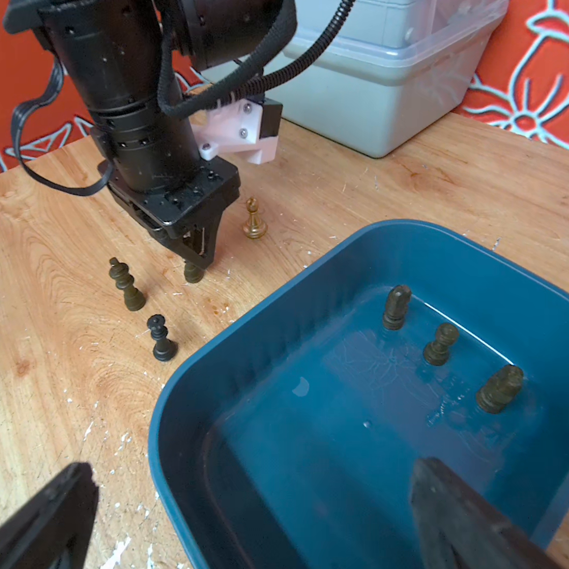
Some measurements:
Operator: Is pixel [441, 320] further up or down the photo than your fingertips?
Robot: Up
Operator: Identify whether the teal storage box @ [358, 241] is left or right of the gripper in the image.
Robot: Right
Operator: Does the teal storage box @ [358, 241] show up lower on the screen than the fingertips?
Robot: No
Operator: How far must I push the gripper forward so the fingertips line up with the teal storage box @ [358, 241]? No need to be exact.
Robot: About 7 in
